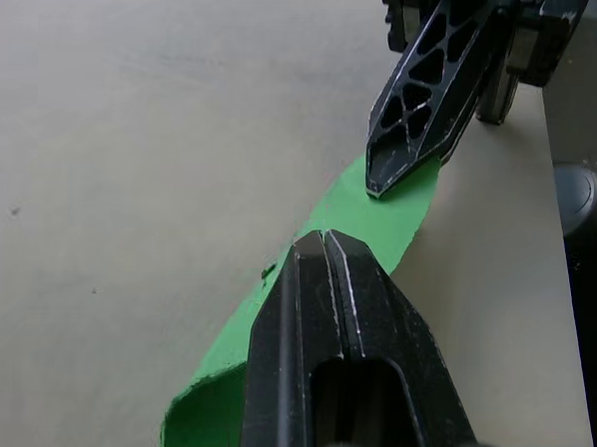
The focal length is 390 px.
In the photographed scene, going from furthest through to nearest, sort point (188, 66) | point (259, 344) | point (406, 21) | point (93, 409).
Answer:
point (188, 66) → point (406, 21) → point (93, 409) → point (259, 344)

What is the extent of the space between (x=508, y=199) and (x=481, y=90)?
0.171ft

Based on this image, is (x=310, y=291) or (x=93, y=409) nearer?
(x=310, y=291)

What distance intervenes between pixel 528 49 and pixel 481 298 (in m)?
0.09

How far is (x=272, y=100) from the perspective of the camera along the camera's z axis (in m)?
0.19

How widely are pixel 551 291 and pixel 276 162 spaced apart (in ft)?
0.38

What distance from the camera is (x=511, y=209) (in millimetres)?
158

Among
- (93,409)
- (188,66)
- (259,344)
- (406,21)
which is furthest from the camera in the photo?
(188,66)

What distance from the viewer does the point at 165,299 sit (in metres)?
0.14

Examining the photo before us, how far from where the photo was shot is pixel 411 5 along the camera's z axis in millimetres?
140

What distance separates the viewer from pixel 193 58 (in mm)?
197

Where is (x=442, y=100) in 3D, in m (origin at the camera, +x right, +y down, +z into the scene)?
(0.045, -0.038, 0.122)

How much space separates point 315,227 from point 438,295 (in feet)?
0.18

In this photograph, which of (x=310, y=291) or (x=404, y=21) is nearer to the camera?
(x=310, y=291)

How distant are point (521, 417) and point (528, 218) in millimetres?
76

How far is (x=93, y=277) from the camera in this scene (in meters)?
0.14

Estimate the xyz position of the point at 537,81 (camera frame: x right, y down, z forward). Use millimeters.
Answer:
(86, -51, 141)

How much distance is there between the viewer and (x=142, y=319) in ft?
0.43

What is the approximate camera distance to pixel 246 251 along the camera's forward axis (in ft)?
0.49

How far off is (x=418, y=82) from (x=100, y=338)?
0.438 ft

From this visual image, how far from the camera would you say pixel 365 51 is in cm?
20.4

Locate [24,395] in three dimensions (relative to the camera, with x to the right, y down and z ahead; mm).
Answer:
(-83, 52, 116)
